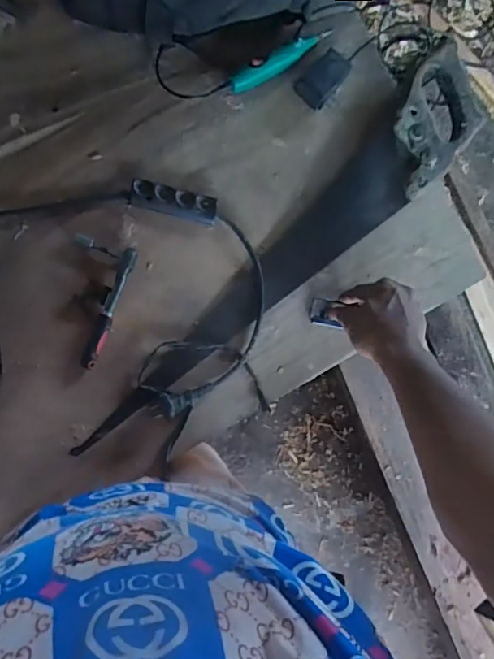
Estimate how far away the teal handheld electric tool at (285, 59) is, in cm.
64.0
